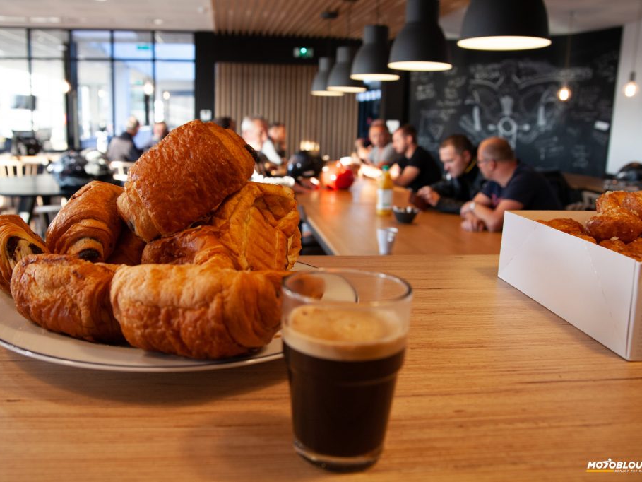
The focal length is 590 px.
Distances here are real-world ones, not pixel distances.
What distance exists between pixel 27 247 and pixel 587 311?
859mm

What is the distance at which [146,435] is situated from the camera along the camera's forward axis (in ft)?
1.99

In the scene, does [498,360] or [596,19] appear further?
[596,19]

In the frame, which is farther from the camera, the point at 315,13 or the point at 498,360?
the point at 315,13

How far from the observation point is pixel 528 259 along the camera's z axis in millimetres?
1102

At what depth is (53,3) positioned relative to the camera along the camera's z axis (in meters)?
9.26

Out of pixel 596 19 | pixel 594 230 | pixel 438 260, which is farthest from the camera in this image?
pixel 596 19

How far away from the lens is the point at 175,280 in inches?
25.8

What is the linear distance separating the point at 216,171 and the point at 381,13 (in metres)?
8.83

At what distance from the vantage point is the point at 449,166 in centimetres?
504

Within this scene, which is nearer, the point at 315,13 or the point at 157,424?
the point at 157,424

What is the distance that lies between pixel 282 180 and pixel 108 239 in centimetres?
368

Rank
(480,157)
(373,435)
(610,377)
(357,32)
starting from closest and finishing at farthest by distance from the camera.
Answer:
(373,435)
(610,377)
(480,157)
(357,32)

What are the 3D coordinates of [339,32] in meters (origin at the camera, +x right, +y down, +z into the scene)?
(0.36, -4.11, 11.62)

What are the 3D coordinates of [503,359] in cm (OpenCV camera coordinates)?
(26, 17, 83)

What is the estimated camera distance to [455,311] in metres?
1.03

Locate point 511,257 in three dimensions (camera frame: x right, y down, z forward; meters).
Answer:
(0.38, 0.03, 1.17)

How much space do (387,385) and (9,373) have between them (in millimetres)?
499

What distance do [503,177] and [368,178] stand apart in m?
2.80

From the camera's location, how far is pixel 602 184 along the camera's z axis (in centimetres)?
777

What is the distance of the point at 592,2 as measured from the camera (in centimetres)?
777

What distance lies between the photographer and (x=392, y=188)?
3.72 metres

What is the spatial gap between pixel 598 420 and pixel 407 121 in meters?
12.8
